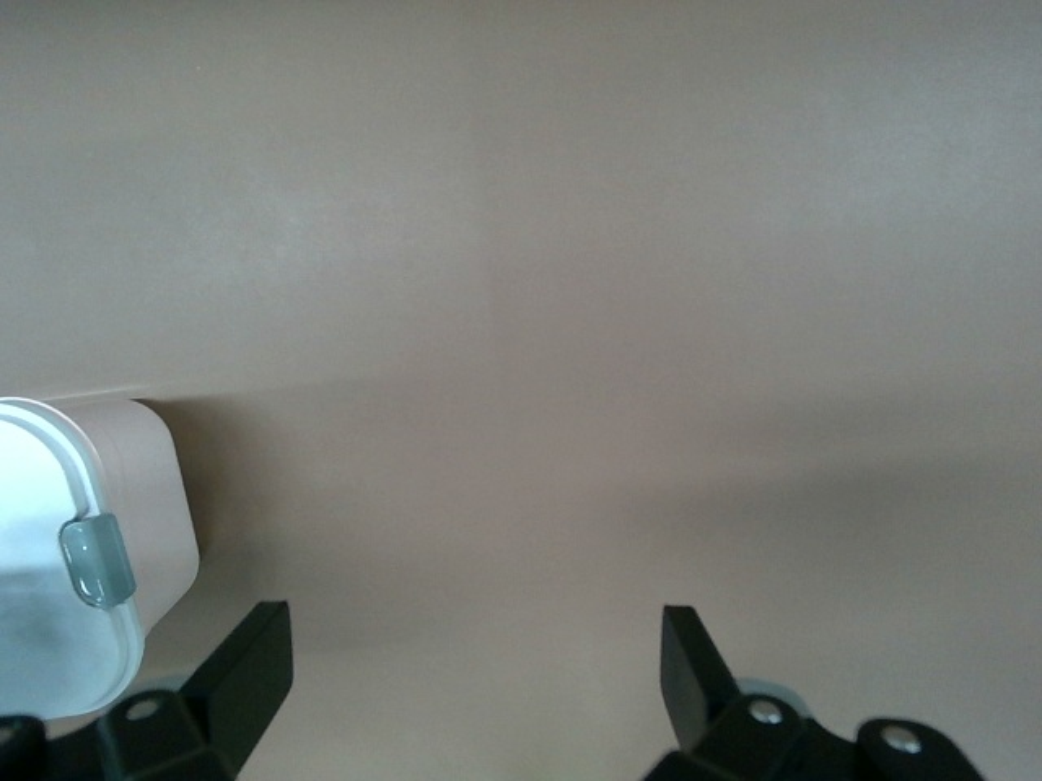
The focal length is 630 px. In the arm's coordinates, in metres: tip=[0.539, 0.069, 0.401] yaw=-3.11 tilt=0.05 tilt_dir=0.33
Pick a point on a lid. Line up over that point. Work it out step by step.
Lid: pixel (70, 630)
Going straight down, the gripper lands at: (530, 401)
Gap right in the image ≈ -0.322 m
Gap up in the image ≈ -0.140 m
Image right, in the arm's axes = (cos(yaw), sin(yaw)) = (cos(-3.11), sin(-3.11)) = (-1.000, -0.032)
Image up, in the arm's axes = (-sin(yaw), cos(yaw)) = (0.032, -1.000)
Move = gap right × image right + gap up × image up = -0.322 × (-1.000, -0.032) + (-0.140) × (0.032, -1.000) = (0.318, 0.150) m
New position = tip + move = (0.539, 0.069) + (0.318, 0.150) = (0.857, 0.219) m
Distance to move = √(0.318² + 0.150²) = 0.352 m
Already lined up (within 0.02 m)? 0.352 ≥ 0.02, so no
